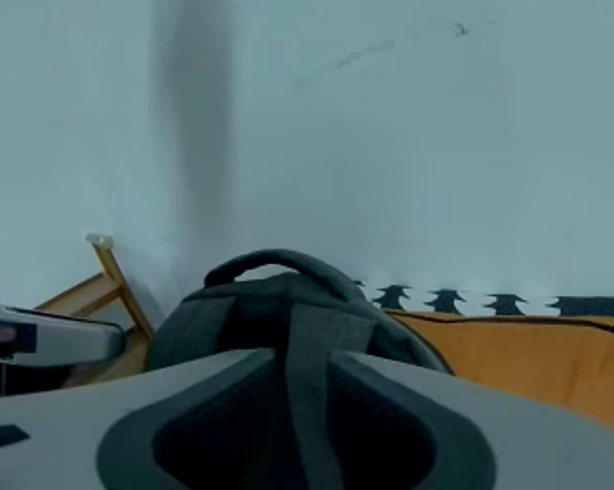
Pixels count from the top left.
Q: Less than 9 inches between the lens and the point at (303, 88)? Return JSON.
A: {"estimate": false}
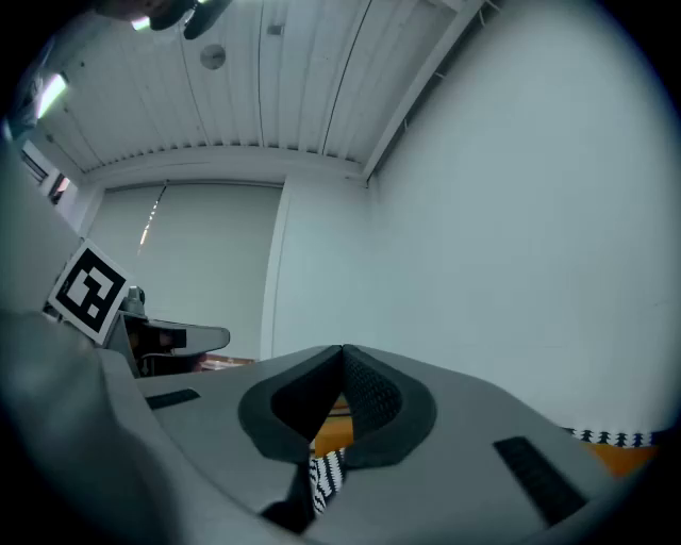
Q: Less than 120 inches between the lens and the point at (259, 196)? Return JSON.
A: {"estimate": true}
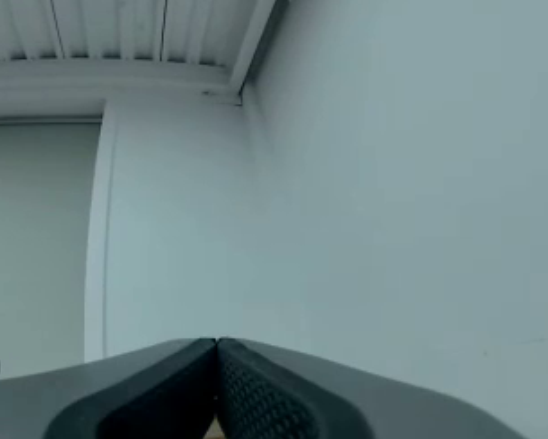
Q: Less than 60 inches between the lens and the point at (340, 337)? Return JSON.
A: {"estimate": true}
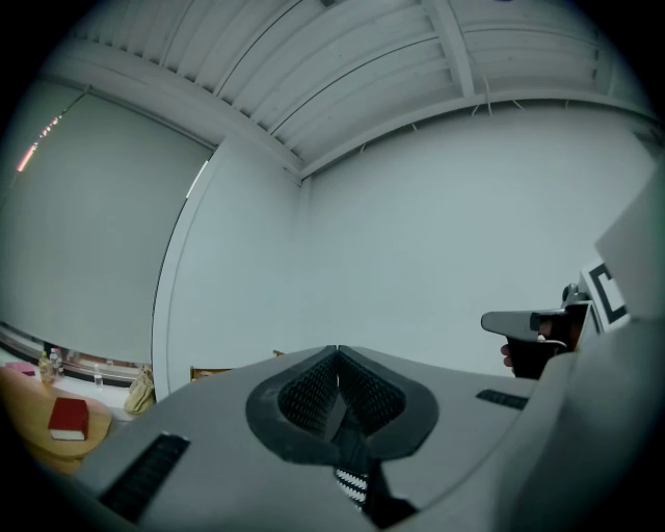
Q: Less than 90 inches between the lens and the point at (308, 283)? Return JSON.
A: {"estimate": true}
